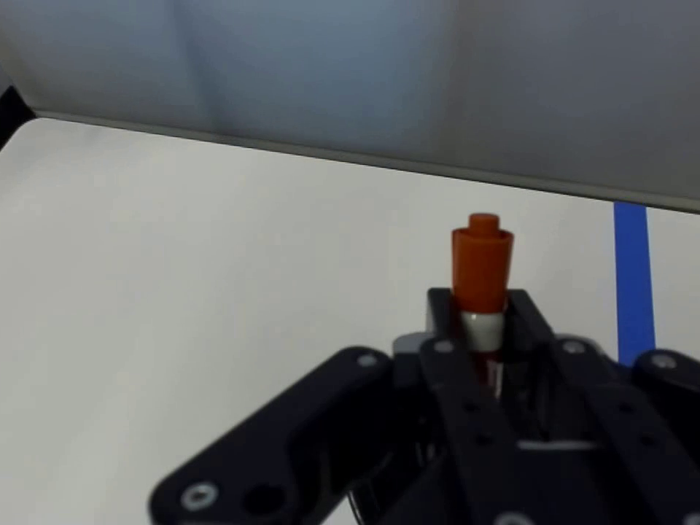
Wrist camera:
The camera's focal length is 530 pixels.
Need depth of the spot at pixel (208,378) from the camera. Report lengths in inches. I'd say 13.5 inches.
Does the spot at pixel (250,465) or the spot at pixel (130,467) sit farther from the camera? The spot at pixel (130,467), I'd say.
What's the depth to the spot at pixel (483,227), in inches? 6.1 inches, roughly.
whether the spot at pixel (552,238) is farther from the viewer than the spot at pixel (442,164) no
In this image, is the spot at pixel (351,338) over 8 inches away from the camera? yes
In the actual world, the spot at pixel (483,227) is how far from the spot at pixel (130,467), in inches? Roughly 10.5 inches.
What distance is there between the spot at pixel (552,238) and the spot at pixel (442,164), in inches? approx 37.9 inches
